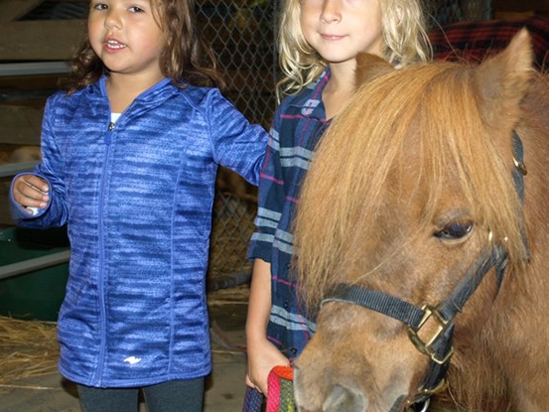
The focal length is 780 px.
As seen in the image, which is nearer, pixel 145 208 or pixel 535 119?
pixel 535 119

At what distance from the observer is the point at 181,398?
227cm

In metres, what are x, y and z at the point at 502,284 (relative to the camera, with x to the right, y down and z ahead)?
(0.52, 0.18, 1.73)

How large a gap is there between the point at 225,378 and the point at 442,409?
3.95 ft

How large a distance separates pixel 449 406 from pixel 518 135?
231 cm

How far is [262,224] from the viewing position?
210cm

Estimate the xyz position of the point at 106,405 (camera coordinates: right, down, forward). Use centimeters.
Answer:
(-47, 57, 227)

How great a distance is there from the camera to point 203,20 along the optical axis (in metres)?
7.14

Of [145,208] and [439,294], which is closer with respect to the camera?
[439,294]

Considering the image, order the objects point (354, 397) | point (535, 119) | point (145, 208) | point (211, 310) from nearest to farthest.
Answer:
point (354, 397)
point (535, 119)
point (145, 208)
point (211, 310)

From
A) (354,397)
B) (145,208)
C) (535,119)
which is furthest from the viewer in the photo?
(145,208)

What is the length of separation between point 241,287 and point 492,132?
4.35m

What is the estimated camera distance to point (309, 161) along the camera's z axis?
1.99 m

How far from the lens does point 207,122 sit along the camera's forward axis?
7.62 ft

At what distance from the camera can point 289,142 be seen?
204 centimetres

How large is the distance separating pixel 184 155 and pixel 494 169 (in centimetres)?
101

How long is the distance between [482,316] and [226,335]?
132 inches

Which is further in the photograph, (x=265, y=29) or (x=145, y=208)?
(x=265, y=29)

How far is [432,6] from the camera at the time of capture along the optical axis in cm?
528

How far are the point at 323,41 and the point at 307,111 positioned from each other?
19 centimetres

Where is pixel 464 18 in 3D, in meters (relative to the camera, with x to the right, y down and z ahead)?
(1.63, -1.62, 6.56)

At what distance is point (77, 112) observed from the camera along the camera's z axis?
93.7 inches

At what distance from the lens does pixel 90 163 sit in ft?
7.51
